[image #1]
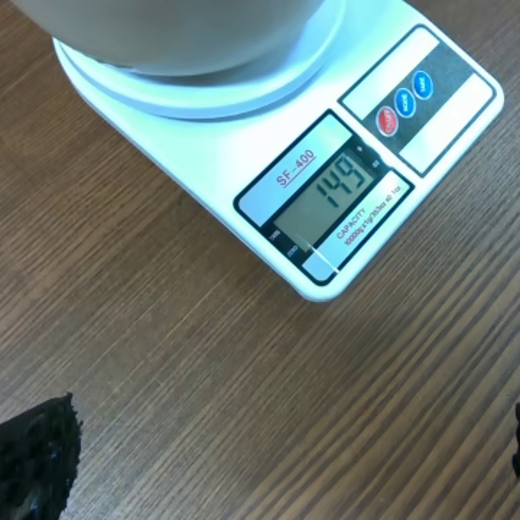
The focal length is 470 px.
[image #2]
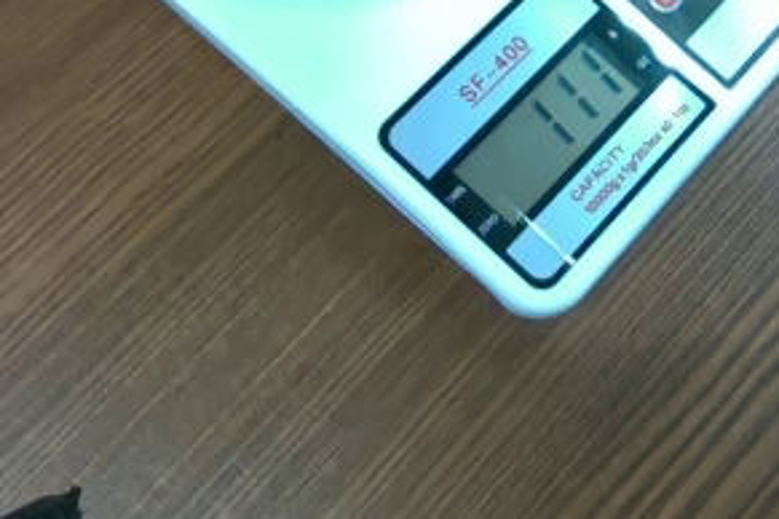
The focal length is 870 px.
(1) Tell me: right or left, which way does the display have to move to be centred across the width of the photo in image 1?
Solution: left
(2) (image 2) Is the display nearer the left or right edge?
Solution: right
